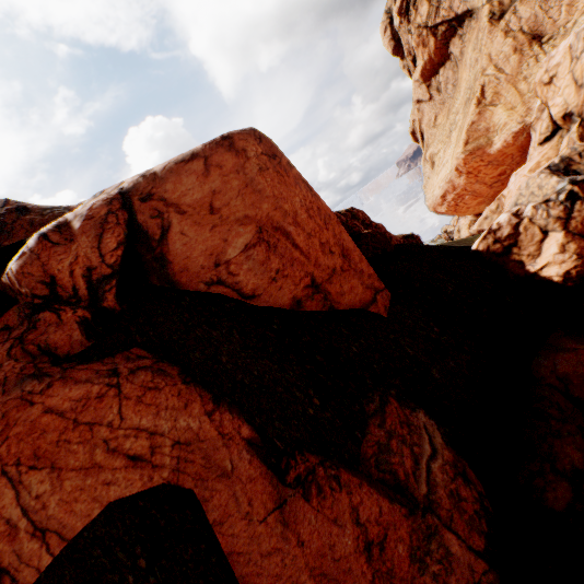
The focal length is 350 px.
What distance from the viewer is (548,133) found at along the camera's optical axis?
758 inches

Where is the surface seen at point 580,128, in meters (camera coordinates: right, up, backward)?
(13.62, 7.74, -15.72)

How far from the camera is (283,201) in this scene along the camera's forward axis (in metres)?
6.96

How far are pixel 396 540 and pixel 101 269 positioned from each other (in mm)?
6257

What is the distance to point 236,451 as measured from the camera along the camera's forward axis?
513 centimetres

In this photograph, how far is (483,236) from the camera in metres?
9.13

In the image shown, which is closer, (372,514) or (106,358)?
(372,514)

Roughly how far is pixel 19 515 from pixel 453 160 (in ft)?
100

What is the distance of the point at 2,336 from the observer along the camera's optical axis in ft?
19.7

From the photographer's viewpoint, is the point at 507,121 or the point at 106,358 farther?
the point at 507,121

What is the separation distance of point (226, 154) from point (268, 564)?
688cm

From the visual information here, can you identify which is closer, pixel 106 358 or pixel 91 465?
pixel 91 465

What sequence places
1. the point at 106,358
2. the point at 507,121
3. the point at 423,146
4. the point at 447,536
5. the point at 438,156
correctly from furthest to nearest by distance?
the point at 423,146, the point at 438,156, the point at 507,121, the point at 106,358, the point at 447,536

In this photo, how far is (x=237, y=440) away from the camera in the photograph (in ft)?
17.2

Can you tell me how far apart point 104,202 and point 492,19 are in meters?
29.5

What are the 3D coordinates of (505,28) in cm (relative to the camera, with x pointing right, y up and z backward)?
(1443, 1776, -2258)

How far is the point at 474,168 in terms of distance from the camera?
85.2 feet

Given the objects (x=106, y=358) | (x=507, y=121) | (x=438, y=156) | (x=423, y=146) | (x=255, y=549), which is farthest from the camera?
(x=423, y=146)

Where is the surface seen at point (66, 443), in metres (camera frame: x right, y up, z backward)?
(-3.04, -2.04, -4.93)

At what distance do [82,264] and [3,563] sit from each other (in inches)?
163

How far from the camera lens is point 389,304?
24.6ft

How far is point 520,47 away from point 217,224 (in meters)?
26.9

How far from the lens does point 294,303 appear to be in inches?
272
